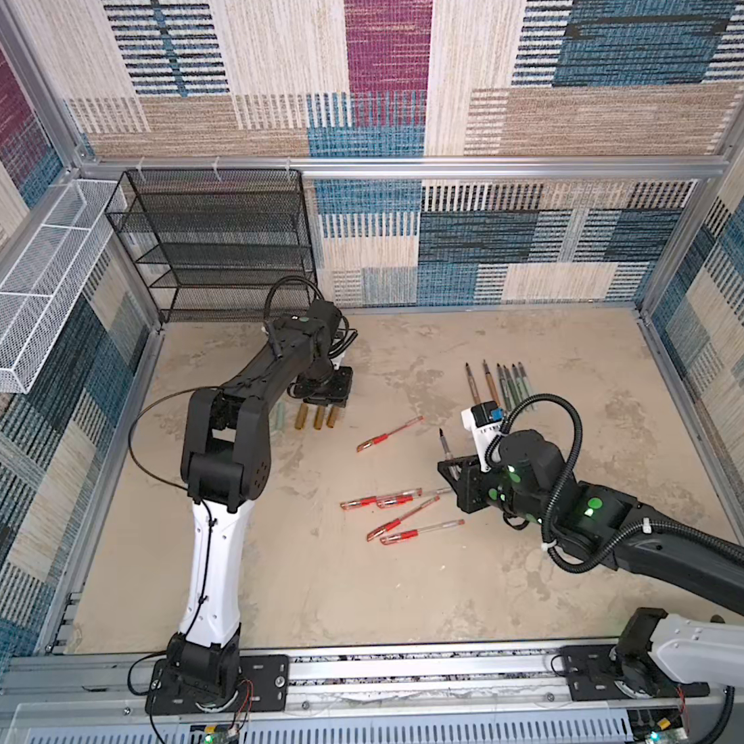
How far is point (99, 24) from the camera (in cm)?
77.9
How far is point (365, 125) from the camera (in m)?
0.917
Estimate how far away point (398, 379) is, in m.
1.098
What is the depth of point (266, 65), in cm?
82.7
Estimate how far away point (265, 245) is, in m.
1.121
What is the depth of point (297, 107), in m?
0.886
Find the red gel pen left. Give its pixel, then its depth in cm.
(378, 502), 92.1 cm
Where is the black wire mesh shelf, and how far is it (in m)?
(239, 242), 1.114 m
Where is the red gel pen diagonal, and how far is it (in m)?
(392, 524), 0.902 m
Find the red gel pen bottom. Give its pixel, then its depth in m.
(400, 535), 0.887 m
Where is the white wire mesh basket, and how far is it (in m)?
(1, 348), 0.713 m
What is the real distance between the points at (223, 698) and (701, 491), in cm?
86.0
